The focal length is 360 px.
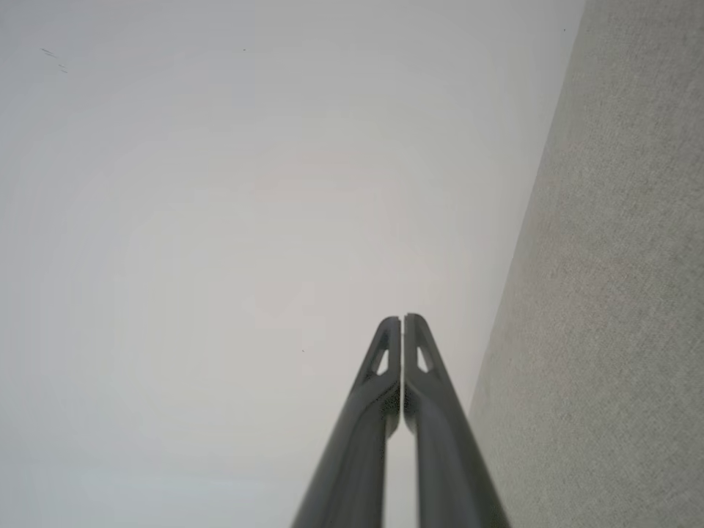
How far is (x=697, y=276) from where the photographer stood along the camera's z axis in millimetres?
148

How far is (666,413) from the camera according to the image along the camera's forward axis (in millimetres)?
162

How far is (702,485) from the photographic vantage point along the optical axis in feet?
0.46

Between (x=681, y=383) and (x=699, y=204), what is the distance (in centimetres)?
8.7

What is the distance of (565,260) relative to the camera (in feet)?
0.91

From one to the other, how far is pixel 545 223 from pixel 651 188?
14.6 cm

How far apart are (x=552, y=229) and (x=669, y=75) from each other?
0.15 meters

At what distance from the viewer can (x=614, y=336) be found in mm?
205

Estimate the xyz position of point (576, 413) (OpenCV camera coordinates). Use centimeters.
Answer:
(16.3, 11.0, 24.4)

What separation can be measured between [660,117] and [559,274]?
0.461ft

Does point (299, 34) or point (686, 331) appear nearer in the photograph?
point (686, 331)

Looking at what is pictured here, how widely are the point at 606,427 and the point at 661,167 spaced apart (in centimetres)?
16.1

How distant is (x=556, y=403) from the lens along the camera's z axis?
276mm

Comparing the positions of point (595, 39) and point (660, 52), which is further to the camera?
point (595, 39)

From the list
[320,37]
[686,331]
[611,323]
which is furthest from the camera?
[320,37]

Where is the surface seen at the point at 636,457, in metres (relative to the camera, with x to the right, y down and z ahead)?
(0.159, 0.110, 0.182)

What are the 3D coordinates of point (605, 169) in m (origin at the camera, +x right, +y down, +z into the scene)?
(0.173, -0.065, 0.227)

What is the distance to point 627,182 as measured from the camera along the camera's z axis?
0.661ft

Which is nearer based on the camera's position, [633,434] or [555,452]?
[633,434]

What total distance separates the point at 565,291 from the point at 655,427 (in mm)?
123

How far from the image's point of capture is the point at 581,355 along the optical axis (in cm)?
24.3

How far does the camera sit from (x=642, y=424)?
179mm

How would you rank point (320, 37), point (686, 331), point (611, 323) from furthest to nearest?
1. point (320, 37)
2. point (611, 323)
3. point (686, 331)
